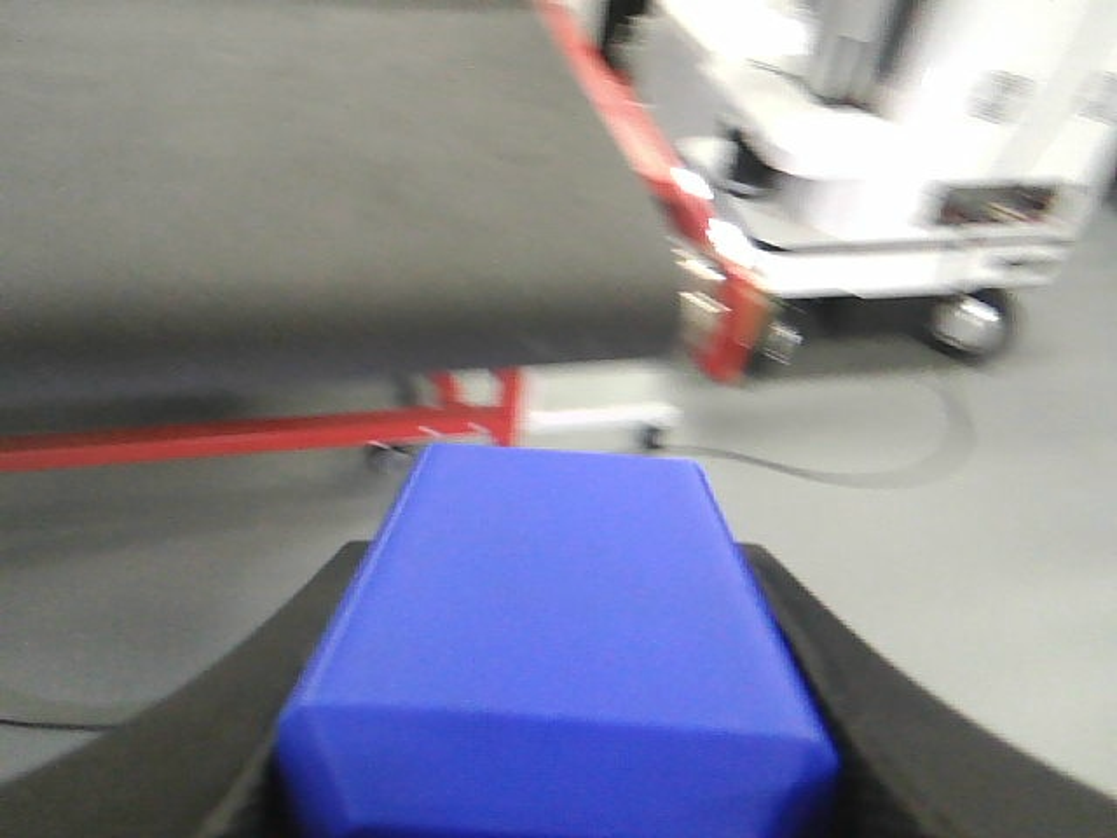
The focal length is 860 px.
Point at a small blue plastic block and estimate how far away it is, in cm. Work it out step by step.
Pixel: (552, 659)
Edges: (323, 641), (781, 641)
Apparent size = 781 - 323 = 458 px
True size ≈ 4.7 cm
Depth = focal length * true size / apparent size = 860 * 4.7 / 458 = 8.8 cm
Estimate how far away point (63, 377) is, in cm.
55.6
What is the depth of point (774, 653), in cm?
8.9
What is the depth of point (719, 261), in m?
0.67
